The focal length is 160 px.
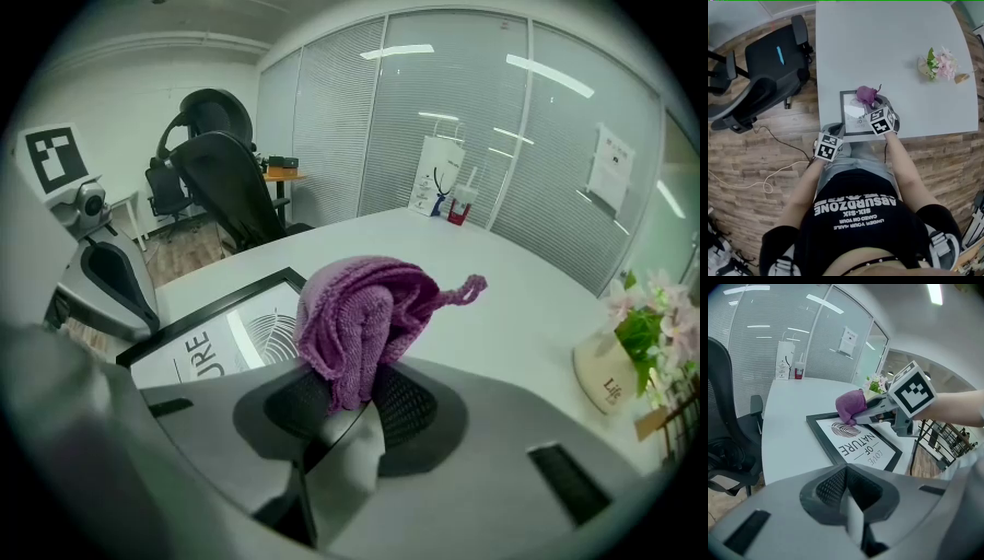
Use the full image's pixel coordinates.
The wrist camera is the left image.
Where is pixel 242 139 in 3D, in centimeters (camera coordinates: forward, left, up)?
(18.6, 17.1, 21.4)

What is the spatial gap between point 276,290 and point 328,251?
119mm

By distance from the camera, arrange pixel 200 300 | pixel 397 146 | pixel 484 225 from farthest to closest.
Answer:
1. pixel 397 146
2. pixel 484 225
3. pixel 200 300

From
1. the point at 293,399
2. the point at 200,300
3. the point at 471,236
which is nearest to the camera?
the point at 293,399

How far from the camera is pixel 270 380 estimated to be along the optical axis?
64mm

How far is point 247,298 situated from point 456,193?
682 millimetres

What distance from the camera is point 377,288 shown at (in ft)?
0.23

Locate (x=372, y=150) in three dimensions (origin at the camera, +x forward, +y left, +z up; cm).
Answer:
(121.6, -18.0, 108.3)

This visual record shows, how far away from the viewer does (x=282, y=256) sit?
0.752 ft

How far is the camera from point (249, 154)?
0.654 ft

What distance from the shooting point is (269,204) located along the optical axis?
0.974 ft

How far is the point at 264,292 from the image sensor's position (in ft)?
0.51

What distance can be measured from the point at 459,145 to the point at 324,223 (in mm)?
1484

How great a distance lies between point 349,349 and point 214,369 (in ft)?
0.35

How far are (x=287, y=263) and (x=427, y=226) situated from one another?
1.350ft

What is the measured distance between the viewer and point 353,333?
0.228 feet

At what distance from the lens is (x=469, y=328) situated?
0.529 ft

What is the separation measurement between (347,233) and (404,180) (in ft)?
3.93

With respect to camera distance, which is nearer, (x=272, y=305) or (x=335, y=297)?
(x=335, y=297)

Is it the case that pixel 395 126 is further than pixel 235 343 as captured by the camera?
Yes

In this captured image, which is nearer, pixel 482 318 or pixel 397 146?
pixel 482 318

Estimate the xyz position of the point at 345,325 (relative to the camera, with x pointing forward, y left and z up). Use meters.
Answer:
(0.069, 0.003, -0.021)

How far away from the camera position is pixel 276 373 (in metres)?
0.07
